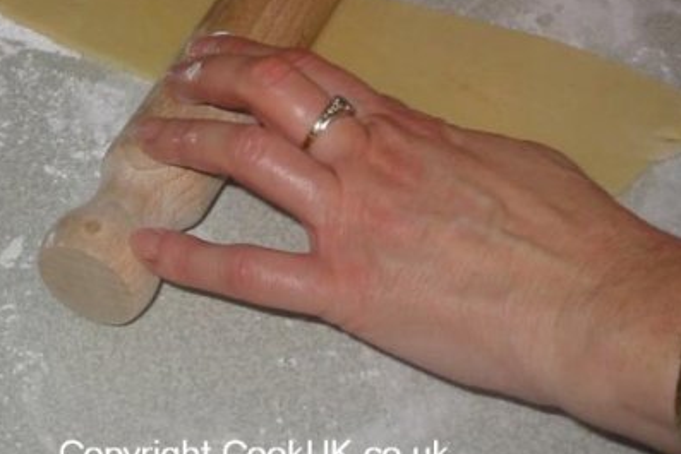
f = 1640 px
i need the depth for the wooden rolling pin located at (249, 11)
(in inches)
About 21.6 inches.
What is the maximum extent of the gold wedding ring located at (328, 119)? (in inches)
About 0.8 inches.
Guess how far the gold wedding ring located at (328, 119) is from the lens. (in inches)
About 19.5 inches.
